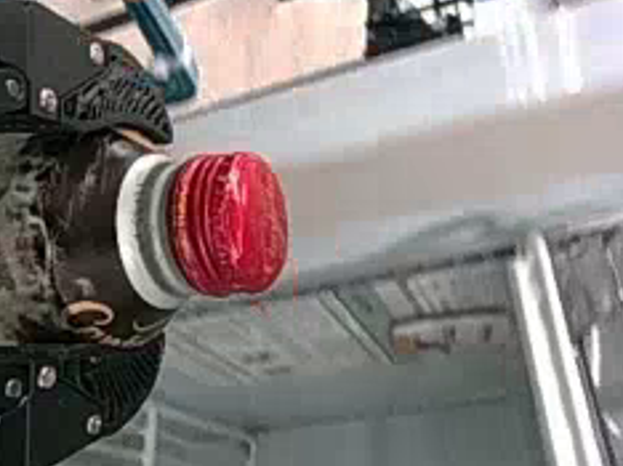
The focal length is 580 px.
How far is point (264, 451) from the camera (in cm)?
56.4
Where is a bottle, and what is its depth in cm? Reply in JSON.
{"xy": [54, 235], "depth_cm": 13.4}
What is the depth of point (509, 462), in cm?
50.0
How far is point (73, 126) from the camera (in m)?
0.136
